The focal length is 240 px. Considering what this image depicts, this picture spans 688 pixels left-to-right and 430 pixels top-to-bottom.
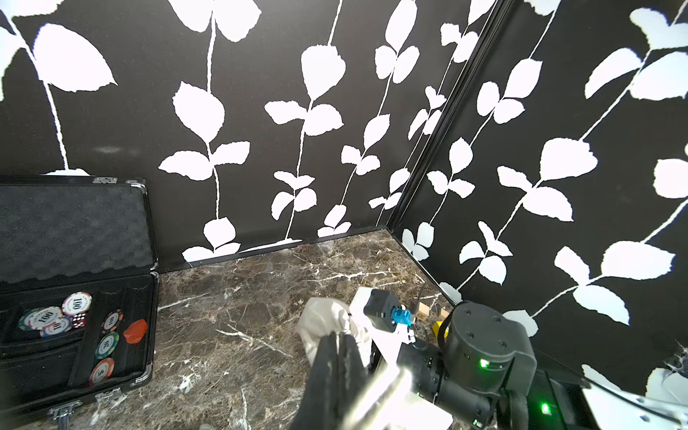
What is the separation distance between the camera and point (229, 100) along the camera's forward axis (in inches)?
18.22

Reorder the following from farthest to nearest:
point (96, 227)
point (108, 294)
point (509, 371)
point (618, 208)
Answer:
point (618, 208) → point (108, 294) → point (96, 227) → point (509, 371)

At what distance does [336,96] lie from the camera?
1.870ft

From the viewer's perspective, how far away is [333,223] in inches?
33.43

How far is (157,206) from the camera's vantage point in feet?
1.676

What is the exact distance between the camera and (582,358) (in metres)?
0.585

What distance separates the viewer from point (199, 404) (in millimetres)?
411

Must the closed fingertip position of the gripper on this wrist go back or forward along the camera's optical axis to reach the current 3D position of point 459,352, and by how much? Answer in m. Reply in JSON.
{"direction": "forward", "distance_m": 0.133}

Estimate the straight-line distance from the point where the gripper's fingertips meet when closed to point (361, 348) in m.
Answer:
0.243

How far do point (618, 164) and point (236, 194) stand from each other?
84.9 cm

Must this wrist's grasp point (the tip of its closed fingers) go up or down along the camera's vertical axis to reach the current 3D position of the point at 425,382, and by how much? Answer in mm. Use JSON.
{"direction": "down", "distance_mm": 133}

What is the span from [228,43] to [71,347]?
55.1 centimetres

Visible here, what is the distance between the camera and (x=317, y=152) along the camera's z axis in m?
0.640

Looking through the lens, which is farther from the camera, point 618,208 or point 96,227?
point 618,208

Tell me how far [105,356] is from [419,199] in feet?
3.026

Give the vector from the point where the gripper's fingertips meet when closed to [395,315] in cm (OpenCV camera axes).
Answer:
(7.0, 7.2, 20.1)

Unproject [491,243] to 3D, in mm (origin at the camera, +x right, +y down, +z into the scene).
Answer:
(468, 98, 731)

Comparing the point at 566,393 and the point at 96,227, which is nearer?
the point at 566,393

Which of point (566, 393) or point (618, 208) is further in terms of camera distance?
point (618, 208)

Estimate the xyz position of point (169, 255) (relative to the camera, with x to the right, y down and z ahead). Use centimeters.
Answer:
(-41.6, 10.9, 59.5)

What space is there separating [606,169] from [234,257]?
916 mm

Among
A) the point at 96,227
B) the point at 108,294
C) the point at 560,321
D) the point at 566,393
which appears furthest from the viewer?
the point at 560,321

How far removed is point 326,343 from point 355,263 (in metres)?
0.707

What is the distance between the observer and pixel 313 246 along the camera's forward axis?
30.78 inches

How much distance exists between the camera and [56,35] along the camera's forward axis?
1.031ft

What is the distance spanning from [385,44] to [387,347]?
0.575 metres

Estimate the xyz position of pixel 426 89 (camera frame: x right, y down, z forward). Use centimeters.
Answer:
(25.7, -32.5, 70.2)
